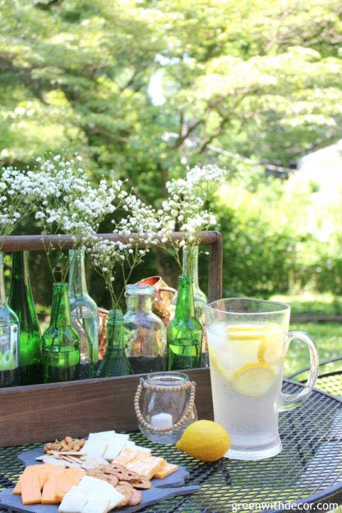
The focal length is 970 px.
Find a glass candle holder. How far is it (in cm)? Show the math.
Pixel: (165, 406)
Edges: (158, 443), (171, 372)
Apparent span = sqrt((171 - 158)**2 + (443 - 372)**2) = 72 px
Physical span ~ 11.4 cm
Distance from the camera = focal length * physical span / apparent span = 970 * 11.4 / 72 = 153.6 cm
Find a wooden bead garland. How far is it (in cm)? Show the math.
Pixel: (164, 390)
Edges: (135, 413), (194, 396)
Apparent span = sqrt((194 - 135)**2 + (413 - 396)**2) = 61 px
Physical span ~ 9.8 cm
Distance from the camera = focal length * physical span / apparent span = 970 * 9.8 / 61 = 155.8 cm
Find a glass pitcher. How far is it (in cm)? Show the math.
Pixel: (253, 371)
Edges: (248, 299), (256, 458)
Apparent span = sqrt((256 - 248)**2 + (458 - 299)**2) = 159 px
Physical span ~ 24.6 cm
Distance from the camera = focal length * physical span / apparent span = 970 * 24.6 / 159 = 150.1 cm
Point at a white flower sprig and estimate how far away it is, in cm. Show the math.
Pixel: (73, 205)
Edges: (62, 280), (81, 158)
Apparent span = sqrt((81 - 62)**2 + (280 - 158)**2) = 123 px
Physical span ~ 20.2 cm
Distance from the camera = focal length * physical span / apparent span = 970 * 20.2 / 123 = 159.3 cm
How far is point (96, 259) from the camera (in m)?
1.576
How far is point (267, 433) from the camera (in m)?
1.509
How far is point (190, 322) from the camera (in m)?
1.650
